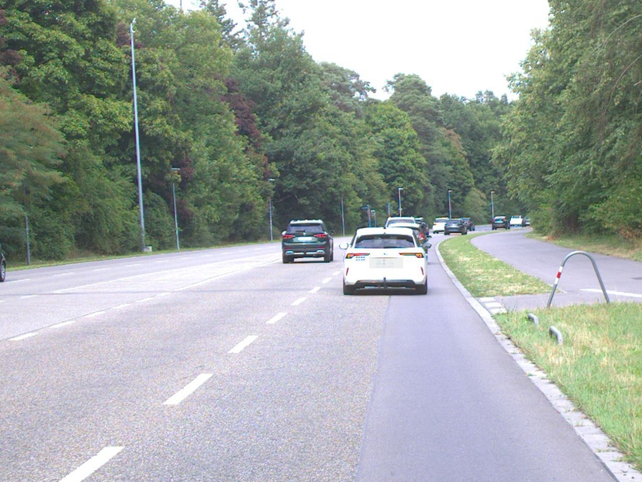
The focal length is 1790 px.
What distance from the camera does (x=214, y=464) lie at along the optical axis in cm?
1177

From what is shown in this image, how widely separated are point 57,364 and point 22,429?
6.31m

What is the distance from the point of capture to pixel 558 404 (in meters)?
15.3

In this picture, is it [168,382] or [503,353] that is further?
[503,353]

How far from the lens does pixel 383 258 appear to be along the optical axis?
36.2 m

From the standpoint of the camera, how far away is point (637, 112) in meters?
69.9

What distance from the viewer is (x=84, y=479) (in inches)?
435

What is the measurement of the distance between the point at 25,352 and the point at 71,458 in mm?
10233

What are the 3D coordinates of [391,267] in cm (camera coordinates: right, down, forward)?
(143, 53, 3623)

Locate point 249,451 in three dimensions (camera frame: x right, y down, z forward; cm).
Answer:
(-49, 143, 1224)

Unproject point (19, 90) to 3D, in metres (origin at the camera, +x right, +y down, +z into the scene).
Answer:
(-12.33, -6.13, 73.75)

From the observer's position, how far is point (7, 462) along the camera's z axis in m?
12.0

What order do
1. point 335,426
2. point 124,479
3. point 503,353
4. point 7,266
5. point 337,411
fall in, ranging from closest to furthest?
point 124,479
point 335,426
point 337,411
point 503,353
point 7,266

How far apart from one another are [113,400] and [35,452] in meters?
3.50

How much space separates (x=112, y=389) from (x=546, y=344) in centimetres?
567

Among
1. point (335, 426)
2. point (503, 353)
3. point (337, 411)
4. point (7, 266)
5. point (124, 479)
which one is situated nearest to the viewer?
point (124, 479)

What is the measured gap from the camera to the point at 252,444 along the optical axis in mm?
12815

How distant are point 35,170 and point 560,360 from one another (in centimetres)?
5728

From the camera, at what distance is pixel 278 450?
1245 centimetres

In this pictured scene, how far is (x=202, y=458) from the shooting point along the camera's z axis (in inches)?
474

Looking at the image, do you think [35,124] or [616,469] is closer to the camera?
[616,469]

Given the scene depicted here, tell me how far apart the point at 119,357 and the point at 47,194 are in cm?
5845

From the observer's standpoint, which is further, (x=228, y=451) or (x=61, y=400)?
(x=61, y=400)
